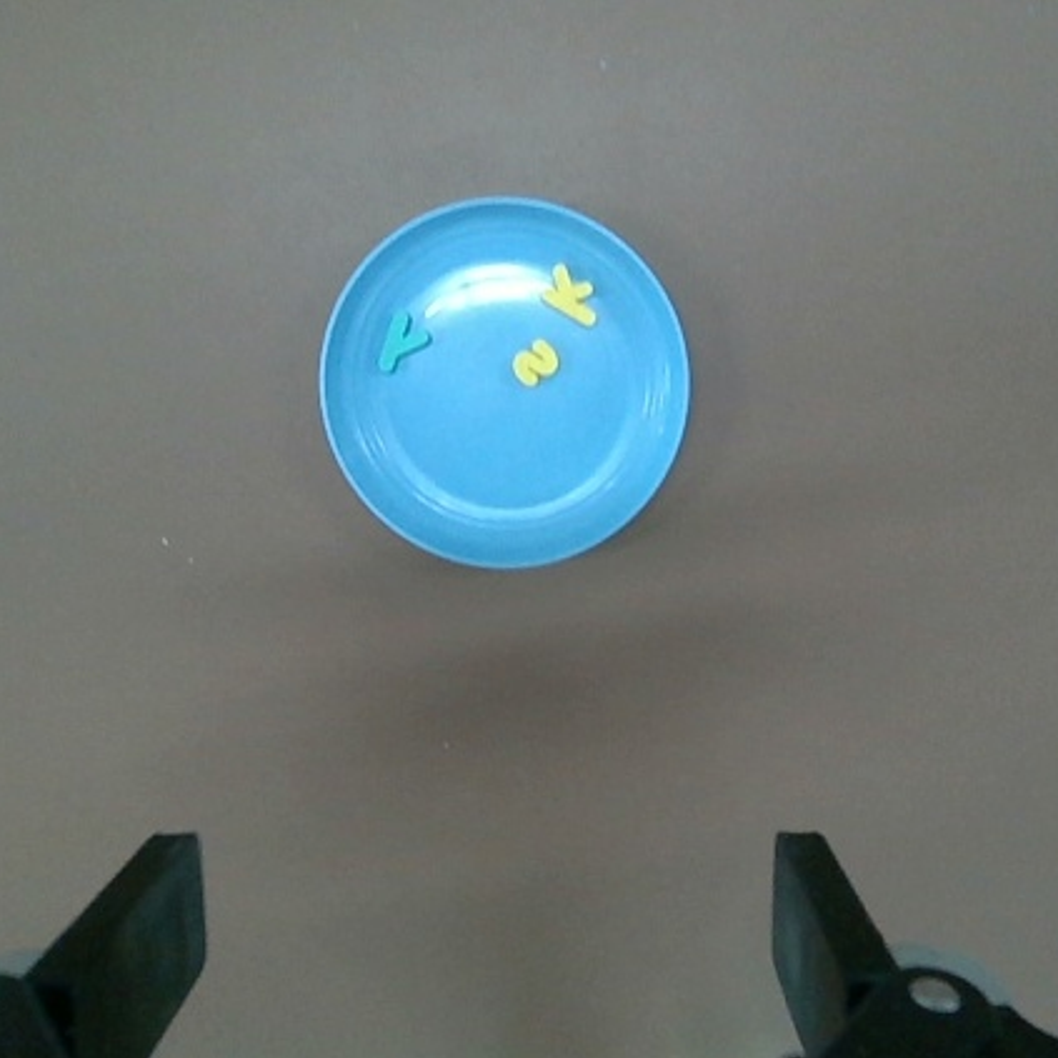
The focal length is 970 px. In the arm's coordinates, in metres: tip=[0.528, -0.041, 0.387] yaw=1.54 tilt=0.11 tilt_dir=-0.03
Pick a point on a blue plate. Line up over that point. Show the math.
Blue plate: at (496, 501)
Where the gripper would land: (534, 461)
Gap right in the picture ≈ -0.022 m
Gap up in the picture ≈ -0.023 m
Picture right, in the arm's axes = (cos(yaw), sin(yaw)) = (cos(1.54), sin(1.54)) = (0.031, 1.000)
Picture up, in the arm's axes = (-sin(yaw), cos(yaw)) = (-1.000, 0.031)
Move = gap right × picture right + gap up × picture up = -0.022 × (0.031, 1.000) + (-0.023) × (-1.000, 0.031) = (0.022, -0.023) m
Target = tip + move = (0.528, -0.041) + (0.022, -0.023) = (0.550, -0.064) m
Distance to move = √(0.022² + (-0.023)²) = 0.032 m
Lined up already (within 0.02 m)? 0.032 ≥ 0.02, so no
